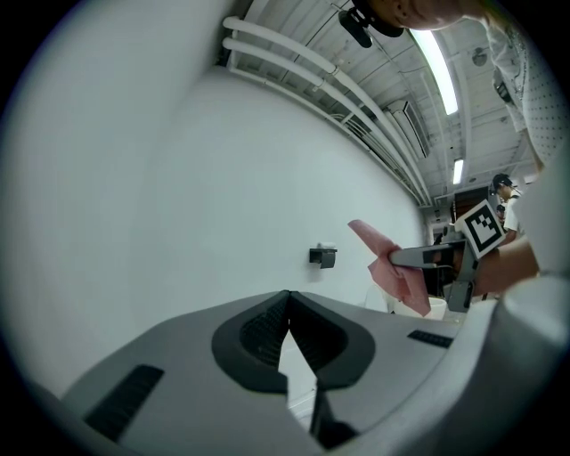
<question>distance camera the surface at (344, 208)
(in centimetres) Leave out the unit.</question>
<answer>118.2</answer>
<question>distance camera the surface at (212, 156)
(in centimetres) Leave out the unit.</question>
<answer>66.6</answer>
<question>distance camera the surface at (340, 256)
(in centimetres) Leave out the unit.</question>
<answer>107.9</answer>
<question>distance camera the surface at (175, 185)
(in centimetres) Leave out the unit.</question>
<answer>55.9</answer>
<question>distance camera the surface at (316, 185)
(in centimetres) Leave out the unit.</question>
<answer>103.6</answer>
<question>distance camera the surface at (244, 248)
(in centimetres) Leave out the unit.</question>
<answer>71.4</answer>
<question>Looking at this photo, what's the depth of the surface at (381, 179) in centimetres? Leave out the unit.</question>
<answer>180.2</answer>
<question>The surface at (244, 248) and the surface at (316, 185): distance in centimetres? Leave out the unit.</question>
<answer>72.7</answer>
